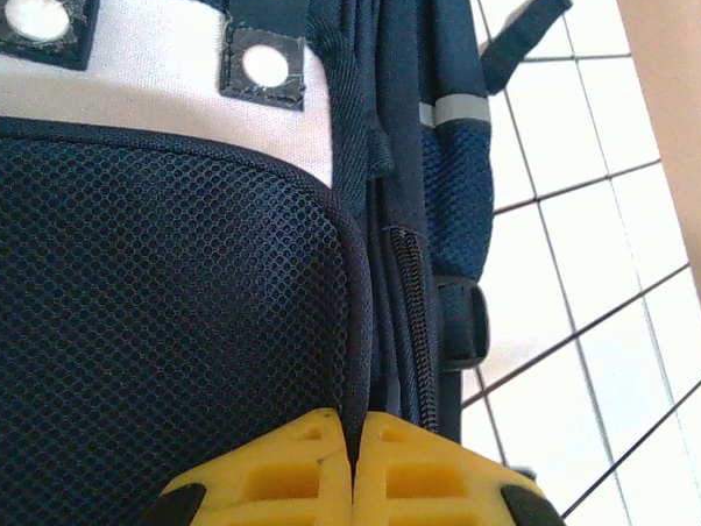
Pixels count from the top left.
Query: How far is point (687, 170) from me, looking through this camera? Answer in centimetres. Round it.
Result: ~44 cm
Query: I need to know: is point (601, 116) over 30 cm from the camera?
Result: yes
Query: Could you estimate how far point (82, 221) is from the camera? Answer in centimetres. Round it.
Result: ~10 cm
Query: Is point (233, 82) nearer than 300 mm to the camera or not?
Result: yes
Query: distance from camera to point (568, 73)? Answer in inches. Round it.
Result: ~14 in
